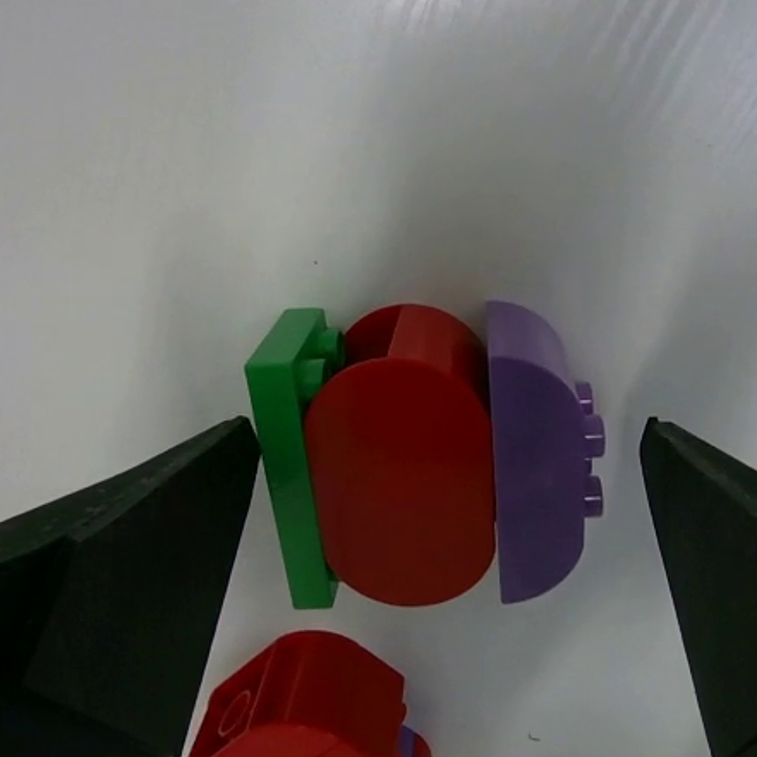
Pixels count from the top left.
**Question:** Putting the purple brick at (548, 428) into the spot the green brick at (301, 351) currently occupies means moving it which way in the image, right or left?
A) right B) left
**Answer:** B

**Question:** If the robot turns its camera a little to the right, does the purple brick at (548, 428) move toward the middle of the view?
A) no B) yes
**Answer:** B

